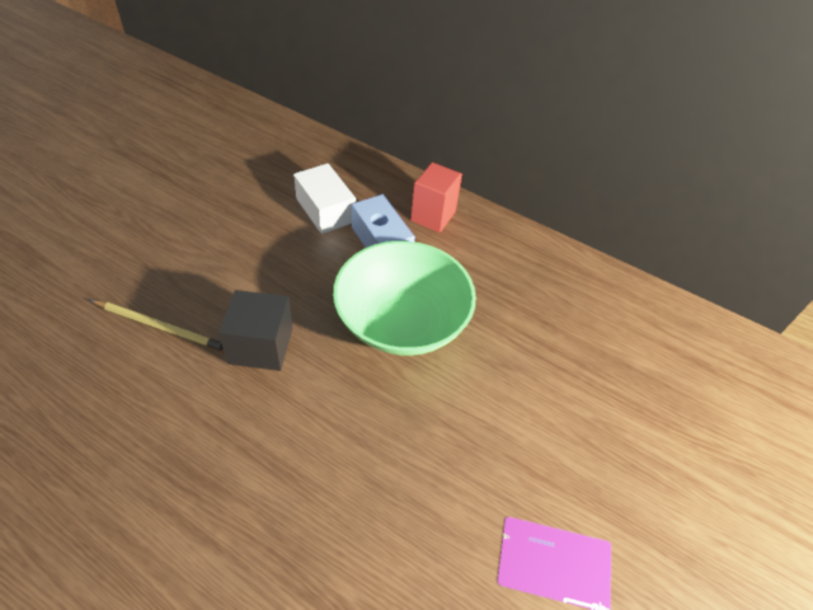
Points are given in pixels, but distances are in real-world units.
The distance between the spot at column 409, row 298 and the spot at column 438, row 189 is 12.5 centimetres.
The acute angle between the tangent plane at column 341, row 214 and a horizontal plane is 90°.
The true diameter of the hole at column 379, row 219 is 1.9 centimetres.
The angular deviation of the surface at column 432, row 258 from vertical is 23°.
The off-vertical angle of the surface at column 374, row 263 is 28°.
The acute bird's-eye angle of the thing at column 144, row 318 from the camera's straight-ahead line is 75°.
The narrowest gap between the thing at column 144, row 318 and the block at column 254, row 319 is 0.8 centimetres.
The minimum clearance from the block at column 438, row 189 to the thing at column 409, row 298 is 6.8 centimetres.
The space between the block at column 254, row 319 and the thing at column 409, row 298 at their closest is 4.2 centimetres.
